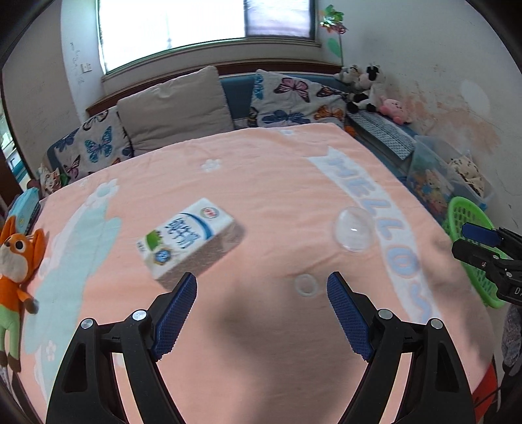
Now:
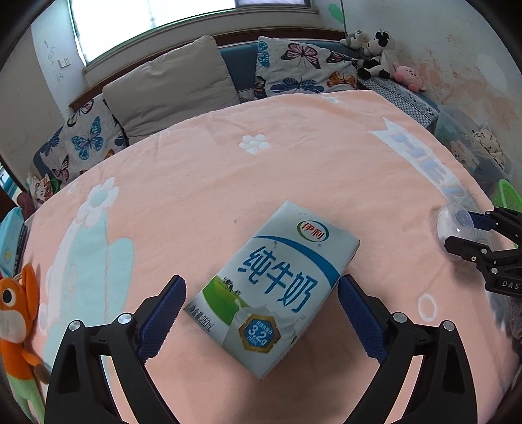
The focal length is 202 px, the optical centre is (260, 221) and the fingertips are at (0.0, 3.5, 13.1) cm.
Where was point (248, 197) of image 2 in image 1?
[193, 198]
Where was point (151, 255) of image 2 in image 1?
[130, 228]
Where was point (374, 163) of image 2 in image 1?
[292, 180]
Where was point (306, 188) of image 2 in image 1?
[229, 195]
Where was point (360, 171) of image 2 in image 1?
[276, 186]
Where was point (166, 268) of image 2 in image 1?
[136, 235]
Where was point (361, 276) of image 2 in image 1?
[244, 252]
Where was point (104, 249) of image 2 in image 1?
[101, 223]
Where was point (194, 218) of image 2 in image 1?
[159, 208]
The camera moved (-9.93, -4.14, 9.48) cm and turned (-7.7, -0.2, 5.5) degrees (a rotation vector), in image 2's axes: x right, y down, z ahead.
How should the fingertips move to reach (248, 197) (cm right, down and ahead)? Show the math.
Same point in image 1: (193, 198)
Lens distortion: too large to triangulate
Estimated depth ≈ 20.5 cm
Right of the camera = (x − centre x) × depth ÷ focal length = (248 − 260) × 20.5 ÷ 202 = -1.2 cm
Down from the camera = (y − centre y) × depth ÷ focal length = (197 − 221) × 20.5 ÷ 202 = -2.4 cm
Offset = (right, down, depth) − fingertips = (-1.2, -2.4, 20.5) − (0.0, 3.5, 13.1) = (-1.2, -5.9, 7.4) cm
Between the fingers? no
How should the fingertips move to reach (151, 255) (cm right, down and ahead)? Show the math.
Same point in image 1: (130, 228)
Lens distortion: noticeable, but triangulation still works here
Corrected for the turn = (130, 228) rotated by (7.7, 0.2, -5.5) degrees = (131, 213)
Disparity in y = 213 − 255 = -42 px
Pixels from centre = 213 − 221 = -8 px
Depth = (focal length × move down − pixels from centre × move ahead) ÷ disparity = (202 × (-4.14) − (-8) × 9.48) ÷ (-42) = (-836.28 − (-75.84)) ÷ (-42) = -760.44 ÷ (-42) = 18.1 cm
Right of the camera ≈ -11.0 cm
Down from the camera ≈ 3.4 cm
Offset = (right, down, depth) − fingertips = (-11.0, 3.4, 18.1) − (0.0, 3.5, 13.1) = (-11.0, -0.1, 5.0) cm
Between the fingers? no
